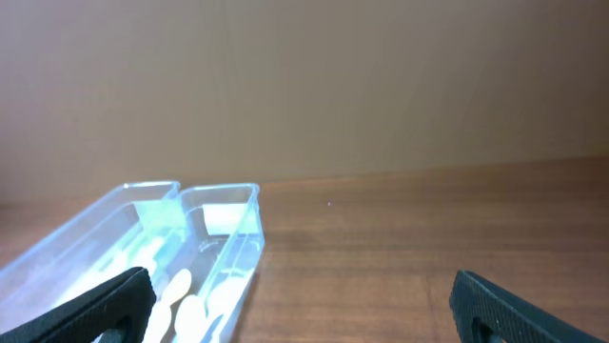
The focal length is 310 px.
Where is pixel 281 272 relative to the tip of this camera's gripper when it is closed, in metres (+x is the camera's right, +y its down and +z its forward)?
(-0.028, 0.107, 0.335)

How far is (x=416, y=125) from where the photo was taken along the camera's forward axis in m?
0.59

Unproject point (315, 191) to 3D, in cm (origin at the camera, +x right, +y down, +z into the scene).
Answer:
(2.8, 4.1, 62.1)

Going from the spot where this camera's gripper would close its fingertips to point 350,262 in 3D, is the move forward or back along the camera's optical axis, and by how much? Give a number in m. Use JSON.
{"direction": "forward", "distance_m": 0.332}

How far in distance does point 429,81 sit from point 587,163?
0.33 meters

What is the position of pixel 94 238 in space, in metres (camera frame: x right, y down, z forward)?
(-0.325, 0.107, 0.481)

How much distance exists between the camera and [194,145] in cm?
67.1

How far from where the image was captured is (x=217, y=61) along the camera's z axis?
57.8 cm

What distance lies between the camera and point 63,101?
0.66m

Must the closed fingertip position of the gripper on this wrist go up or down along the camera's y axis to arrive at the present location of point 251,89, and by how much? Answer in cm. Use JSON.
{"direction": "up", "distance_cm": 19.2}

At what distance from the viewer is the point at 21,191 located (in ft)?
2.62

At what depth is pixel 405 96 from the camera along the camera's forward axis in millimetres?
569

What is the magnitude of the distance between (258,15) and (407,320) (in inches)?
20.05

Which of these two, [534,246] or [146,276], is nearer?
[146,276]

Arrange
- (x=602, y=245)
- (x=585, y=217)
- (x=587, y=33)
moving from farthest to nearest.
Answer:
(x=587, y=33)
(x=585, y=217)
(x=602, y=245)

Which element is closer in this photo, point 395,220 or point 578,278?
point 578,278

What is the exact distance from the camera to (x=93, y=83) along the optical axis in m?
0.63

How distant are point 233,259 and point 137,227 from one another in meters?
0.23

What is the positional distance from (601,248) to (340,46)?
18.41 inches

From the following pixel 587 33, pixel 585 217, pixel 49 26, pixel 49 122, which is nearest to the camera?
pixel 585 217

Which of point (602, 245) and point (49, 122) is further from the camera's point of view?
point (49, 122)

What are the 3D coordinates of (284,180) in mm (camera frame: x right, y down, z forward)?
(-36, 22, 684)

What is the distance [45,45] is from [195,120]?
32.1cm

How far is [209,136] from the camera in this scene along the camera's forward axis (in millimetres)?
657

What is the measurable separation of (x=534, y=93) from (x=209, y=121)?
61.1cm

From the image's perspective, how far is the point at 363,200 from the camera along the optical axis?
56.2cm

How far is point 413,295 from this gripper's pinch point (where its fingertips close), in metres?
0.32
